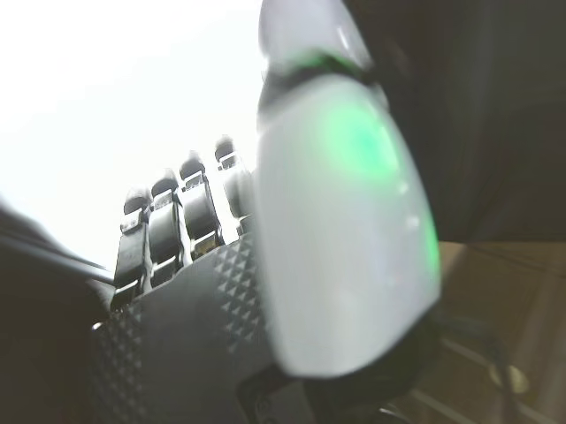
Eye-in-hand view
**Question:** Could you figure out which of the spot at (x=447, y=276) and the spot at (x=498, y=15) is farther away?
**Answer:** The spot at (x=447, y=276).

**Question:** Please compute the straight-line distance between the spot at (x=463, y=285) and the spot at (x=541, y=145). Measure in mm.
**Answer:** ~1758 mm.

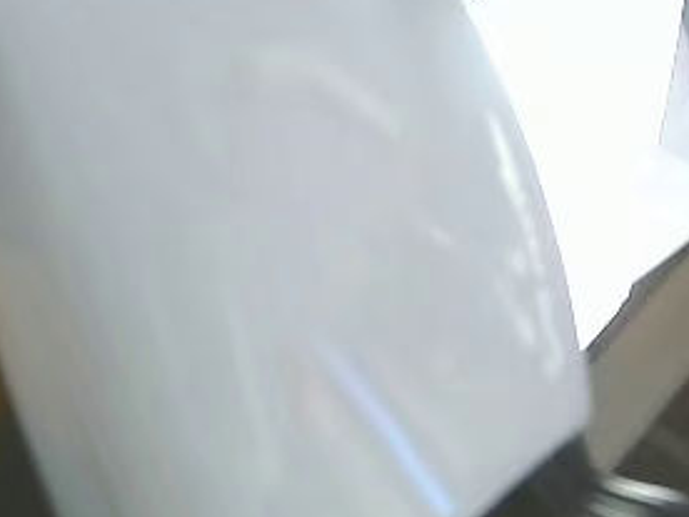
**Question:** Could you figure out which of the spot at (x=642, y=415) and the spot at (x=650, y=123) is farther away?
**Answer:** The spot at (x=642, y=415).

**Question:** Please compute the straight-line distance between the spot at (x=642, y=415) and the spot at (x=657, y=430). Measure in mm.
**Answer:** ~56 mm.

